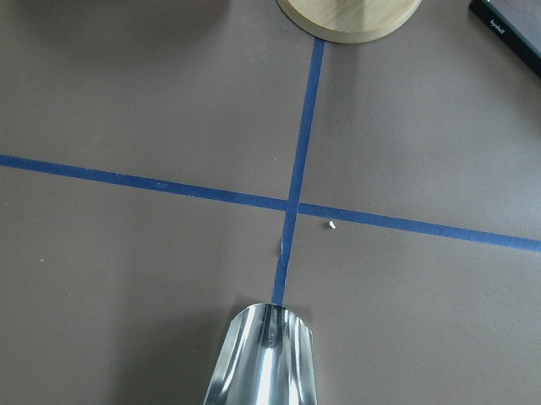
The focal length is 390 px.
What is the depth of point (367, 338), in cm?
35.1
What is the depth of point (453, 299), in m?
0.354
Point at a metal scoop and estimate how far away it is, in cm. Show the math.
Position in the image: (265, 359)
Edge pixels: (220, 354), (313, 354)
Span in pixels = 313 − 220 = 93 px
Real span ≈ 8.0 cm
Distance from the camera = focal length × real span / span in pixels = 390 × 8.0 / 93 = 33.5 cm
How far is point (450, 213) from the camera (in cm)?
35.7
